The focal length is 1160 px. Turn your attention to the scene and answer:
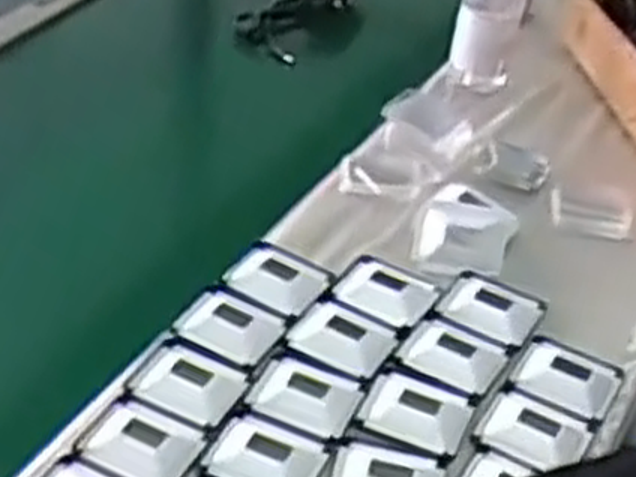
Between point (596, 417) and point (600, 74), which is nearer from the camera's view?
point (596, 417)

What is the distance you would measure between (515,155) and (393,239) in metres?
0.19

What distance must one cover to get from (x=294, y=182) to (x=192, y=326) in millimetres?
479

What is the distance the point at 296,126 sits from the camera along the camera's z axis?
1.37m

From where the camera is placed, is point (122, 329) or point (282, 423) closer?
point (282, 423)

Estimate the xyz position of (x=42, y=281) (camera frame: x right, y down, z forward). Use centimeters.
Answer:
(-33.0, 5.1, 139.8)

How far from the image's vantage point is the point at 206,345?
0.91 m

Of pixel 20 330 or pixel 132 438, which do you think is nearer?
pixel 132 438

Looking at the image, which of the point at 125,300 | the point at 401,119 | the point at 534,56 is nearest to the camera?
the point at 401,119

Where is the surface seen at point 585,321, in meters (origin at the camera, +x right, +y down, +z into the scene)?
(0.241, 0.075, 1.045)

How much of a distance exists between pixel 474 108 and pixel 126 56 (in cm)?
39.4

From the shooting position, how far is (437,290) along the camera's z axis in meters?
0.99

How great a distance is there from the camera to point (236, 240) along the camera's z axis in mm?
1417

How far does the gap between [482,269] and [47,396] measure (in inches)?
24.32

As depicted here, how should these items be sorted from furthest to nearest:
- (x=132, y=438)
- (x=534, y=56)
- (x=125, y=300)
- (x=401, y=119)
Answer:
(x=125, y=300) > (x=534, y=56) > (x=401, y=119) > (x=132, y=438)

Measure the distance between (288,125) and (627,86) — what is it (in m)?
0.39

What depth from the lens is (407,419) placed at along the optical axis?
860 millimetres

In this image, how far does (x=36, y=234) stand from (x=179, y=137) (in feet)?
0.67

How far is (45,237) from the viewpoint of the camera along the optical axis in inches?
54.43

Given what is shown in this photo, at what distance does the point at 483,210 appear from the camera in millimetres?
1051

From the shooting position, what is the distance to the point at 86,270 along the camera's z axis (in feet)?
4.63

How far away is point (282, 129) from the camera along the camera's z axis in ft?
4.48

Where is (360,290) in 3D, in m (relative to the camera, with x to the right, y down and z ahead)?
(0.036, 0.043, 0.975)
